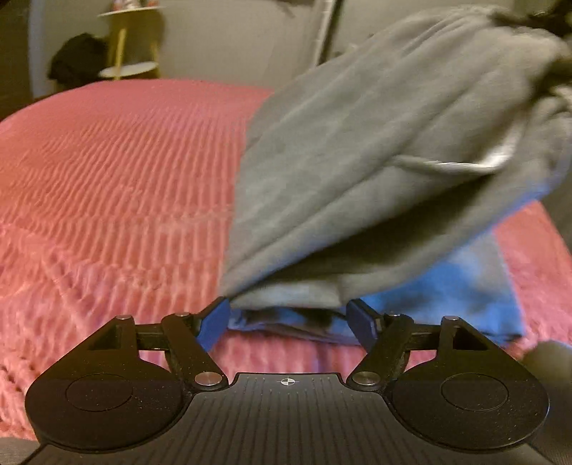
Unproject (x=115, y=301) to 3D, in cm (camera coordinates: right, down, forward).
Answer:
(-14.6, 4.9, 18.6)

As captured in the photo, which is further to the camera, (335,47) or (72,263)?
(335,47)

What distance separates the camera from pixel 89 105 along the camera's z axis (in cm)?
40.9

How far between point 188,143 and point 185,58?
1.670 meters

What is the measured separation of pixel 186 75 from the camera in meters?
1.529

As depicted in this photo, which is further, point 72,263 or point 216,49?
point 216,49

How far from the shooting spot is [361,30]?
1257 mm

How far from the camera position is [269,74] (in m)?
1.585

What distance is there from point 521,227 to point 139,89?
98.9 cm

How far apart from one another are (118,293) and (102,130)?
33.5 cm

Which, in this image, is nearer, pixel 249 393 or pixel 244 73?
pixel 249 393

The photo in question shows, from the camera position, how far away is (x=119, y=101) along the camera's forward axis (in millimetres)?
430

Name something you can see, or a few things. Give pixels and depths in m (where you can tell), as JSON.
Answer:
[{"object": "dark garment", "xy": [79, 64]}, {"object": "pink bedspread", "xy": [107, 179], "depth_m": 0.275}]

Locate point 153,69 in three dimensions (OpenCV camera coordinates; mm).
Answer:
(-931, -1184, 1369)

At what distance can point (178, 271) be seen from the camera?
0.224 m

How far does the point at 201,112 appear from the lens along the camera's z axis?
1.430 feet

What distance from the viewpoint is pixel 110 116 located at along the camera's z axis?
1.260 feet

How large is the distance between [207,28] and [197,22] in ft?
0.309
